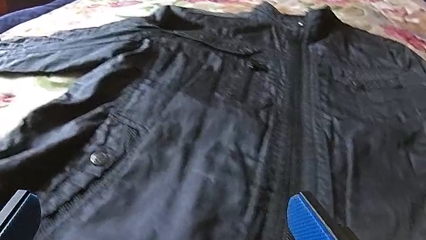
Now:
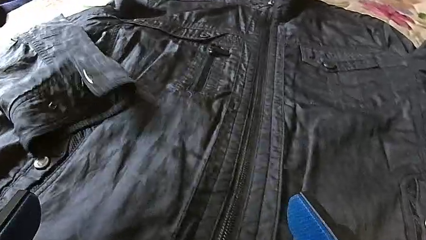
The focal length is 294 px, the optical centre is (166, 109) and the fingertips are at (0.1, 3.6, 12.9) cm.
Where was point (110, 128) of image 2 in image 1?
[168, 130]
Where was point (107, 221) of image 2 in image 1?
[184, 215]
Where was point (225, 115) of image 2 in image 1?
[272, 124]
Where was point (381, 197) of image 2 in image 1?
[412, 196]
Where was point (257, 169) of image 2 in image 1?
[307, 171]
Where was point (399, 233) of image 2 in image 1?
out of view
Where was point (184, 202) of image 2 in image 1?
[251, 198]
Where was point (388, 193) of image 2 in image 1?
[417, 194]
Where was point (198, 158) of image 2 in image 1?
[255, 161]
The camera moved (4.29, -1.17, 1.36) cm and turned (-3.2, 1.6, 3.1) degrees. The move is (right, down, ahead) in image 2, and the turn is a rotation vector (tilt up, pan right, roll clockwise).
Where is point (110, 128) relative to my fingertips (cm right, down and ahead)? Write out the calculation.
In image 1: (168, 130)
Lens distortion: small
With the camera's turn undone = (168, 130) rotated by (3.2, -1.6, -3.1) degrees = (160, 114)
Shift in x = 160 - 110 = 50 px
Pixels from centre = 160 - 166 = -6 px
Depth = (focal length * move right - pixels from centre * move ahead) / shift = (294 * 4.29 - (-6) * 1.36) / 50 = (1261.26 - (-8.16)) / 50 = 1269.42 / 50 = 25.4 cm
Right of the camera = (x - centre x) * depth / focal length = (110 - 166) * 25.4 / 294 = -4.8 cm
Down from the camera = (y - centre y) * depth / focal length = (128 - 109) * 25.4 / 294 = 1.6 cm
Offset = (right, down, depth) - fingertips = (-4.8, 1.6, 25.4) - (0.1, 3.6, 12.9) = (-4.9, -2.0, 12.5) cm
Would the fingertips close on that exact spot? no
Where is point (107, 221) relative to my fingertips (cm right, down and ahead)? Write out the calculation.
In image 1: (184, 215)
Lens distortion: small
With the camera's turn undone = (184, 215) rotated by (3.2, -1.6, -3.1) degrees = (181, 196)
Shift in x = 181 - 107 = 74 px
Pixels from centre = 181 - 166 = 15 px
Depth = (focal length * move right - pixels from centre * move ahead) / shift = (294 * 4.29 - 15 * 1.36) / 74 = (1261.26 - 20.4) / 74 = 1240.86 / 74 = 16.8 cm
Right of the camera ≈ -3.6 cm
Down from the camera ≈ 6.8 cm
Offset = (right, down, depth) - fingertips = (-3.6, 6.8, 16.8) - (0.1, 3.6, 12.9) = (-3.7, 3.2, 3.9) cm
Would the fingertips close on that exact spot? no
